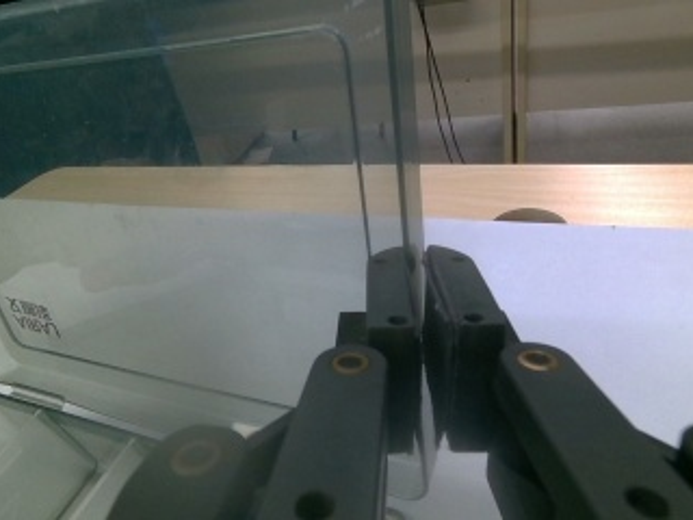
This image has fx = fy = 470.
[INFO] camera range to the spot at pixel (x=219, y=163): 132 millimeters
[INFO] sensor-to-spot at pixel (x=211, y=347) distance: 175 millimeters
[INFO] the spot at pixel (x=479, y=133) depth beyond the lid at pixel (x=187, y=269): 1312 millimeters
[INFO] distance the lid at pixel (x=187, y=269) to the spot at pixel (x=211, y=347): 30 millimeters
[INFO] closer: the spot at pixel (x=9, y=92) or the spot at pixel (x=577, y=345): The spot at pixel (x=9, y=92)
[INFO] the spot at pixel (x=40, y=252) range from camera: 191 millimeters
[INFO] the spot at pixel (x=678, y=176) range from camera: 303 millimeters
